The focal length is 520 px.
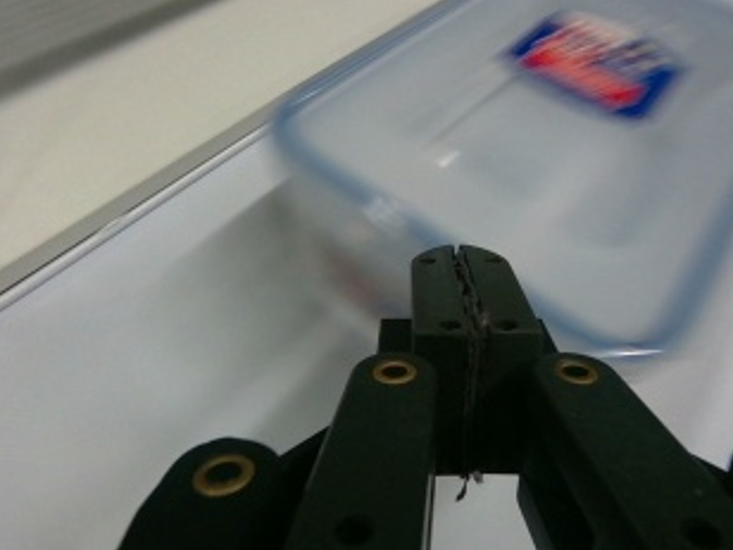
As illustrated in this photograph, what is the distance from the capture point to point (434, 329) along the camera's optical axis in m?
0.08

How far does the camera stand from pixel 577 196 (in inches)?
9.19

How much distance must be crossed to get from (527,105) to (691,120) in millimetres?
94

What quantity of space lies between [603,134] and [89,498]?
268mm

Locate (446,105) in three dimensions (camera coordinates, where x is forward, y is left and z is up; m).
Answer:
(0.268, -0.042, 0.089)

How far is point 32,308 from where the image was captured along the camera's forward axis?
0.617 ft

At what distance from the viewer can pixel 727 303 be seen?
0.656 feet

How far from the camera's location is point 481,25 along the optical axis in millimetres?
318

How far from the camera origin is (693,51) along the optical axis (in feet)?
1.04

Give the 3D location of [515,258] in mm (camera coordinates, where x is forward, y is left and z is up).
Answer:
(210, -62, 7)

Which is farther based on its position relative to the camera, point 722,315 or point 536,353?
point 722,315

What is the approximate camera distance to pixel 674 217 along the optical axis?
22.8 centimetres

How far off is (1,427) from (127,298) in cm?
5.3

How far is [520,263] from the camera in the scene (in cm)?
20.9

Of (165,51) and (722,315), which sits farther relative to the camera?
(165,51)

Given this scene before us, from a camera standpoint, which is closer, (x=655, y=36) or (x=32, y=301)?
(x=32, y=301)

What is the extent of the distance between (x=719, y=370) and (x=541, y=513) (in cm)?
15.5
